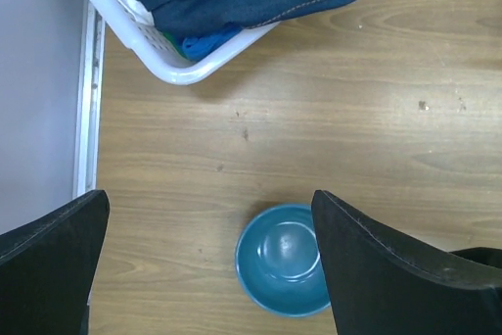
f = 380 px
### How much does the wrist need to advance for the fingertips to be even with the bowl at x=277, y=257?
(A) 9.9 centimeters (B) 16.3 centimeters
A

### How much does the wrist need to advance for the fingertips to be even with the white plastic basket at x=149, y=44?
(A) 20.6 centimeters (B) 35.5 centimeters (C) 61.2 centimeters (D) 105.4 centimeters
A

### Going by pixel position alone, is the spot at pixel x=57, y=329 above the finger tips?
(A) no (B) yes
A

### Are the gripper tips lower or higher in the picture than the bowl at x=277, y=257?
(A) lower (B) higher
B

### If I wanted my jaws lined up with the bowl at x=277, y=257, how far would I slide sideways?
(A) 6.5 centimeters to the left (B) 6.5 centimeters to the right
B

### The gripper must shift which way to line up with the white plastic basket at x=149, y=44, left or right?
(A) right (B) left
B

